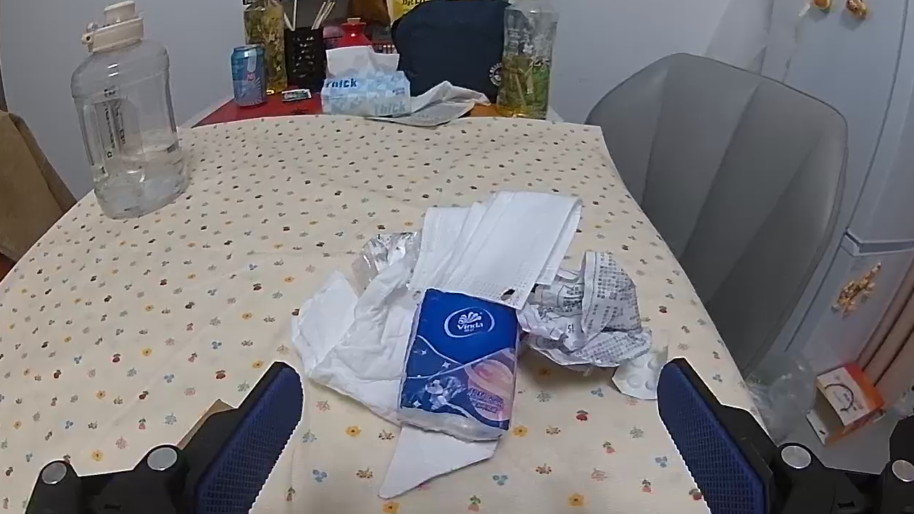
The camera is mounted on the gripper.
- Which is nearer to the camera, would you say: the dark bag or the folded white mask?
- The folded white mask.
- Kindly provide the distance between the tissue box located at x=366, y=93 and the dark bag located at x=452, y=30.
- About 20.0 cm.
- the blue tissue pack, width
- About 5.4 cm.
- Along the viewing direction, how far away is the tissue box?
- About 63.5 cm.
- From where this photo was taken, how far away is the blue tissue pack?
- About 20.7 cm.
